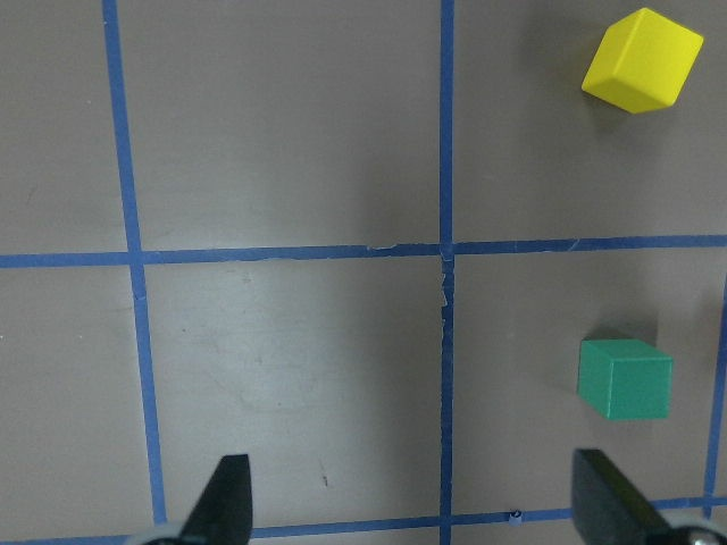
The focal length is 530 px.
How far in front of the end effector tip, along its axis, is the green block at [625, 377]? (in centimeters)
23.2 cm
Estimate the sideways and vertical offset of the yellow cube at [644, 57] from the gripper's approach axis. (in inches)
right by 6.8 in, then up by 7.1 in
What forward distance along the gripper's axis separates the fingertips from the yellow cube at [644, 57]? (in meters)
0.217 m
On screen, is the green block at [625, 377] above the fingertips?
yes
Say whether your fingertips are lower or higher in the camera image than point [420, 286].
lower
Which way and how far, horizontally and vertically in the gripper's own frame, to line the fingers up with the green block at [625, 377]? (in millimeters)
right by 179 mm, then down by 46 mm
